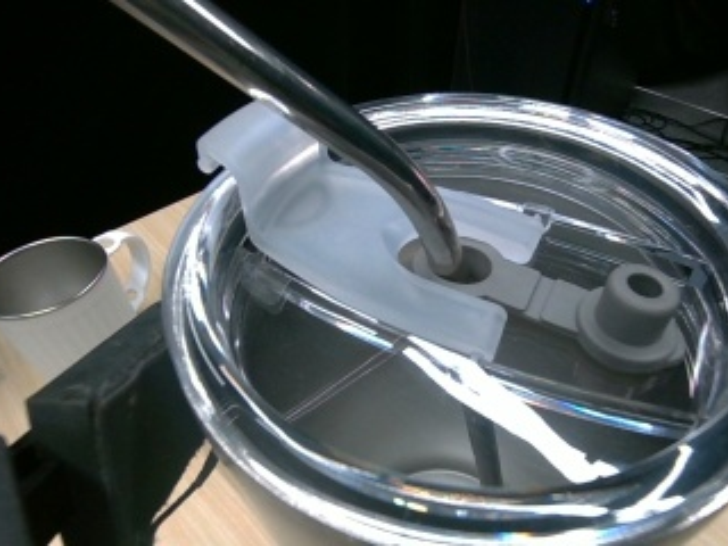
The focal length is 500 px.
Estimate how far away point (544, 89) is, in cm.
163.8
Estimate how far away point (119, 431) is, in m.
0.060
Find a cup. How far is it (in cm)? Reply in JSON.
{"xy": [46, 274], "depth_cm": 39.3}
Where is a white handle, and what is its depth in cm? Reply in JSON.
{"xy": [112, 240], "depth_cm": 41.2}
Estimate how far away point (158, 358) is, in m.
0.067
